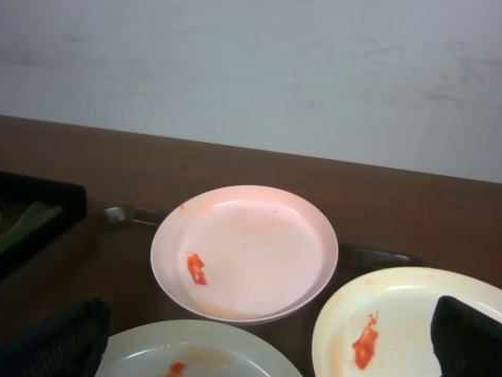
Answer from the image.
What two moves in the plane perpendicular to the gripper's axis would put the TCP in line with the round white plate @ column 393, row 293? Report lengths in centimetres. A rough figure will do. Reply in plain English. The alignment correction needed for the round white plate @ column 393, row 293 in the gripper's own frame is 11 cm right and 15 cm down.
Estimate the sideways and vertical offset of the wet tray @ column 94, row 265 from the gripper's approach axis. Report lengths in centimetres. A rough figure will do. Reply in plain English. The alignment correction needed for the wet tray @ column 94, row 265 in the gripper's own frame is 18 cm left and 15 cm down.
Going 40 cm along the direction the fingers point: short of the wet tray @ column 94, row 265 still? no
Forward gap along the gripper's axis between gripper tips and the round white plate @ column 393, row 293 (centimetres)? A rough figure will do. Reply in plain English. The gripper's remaining advance to be level with the round white plate @ column 393, row 293 is 17 cm.
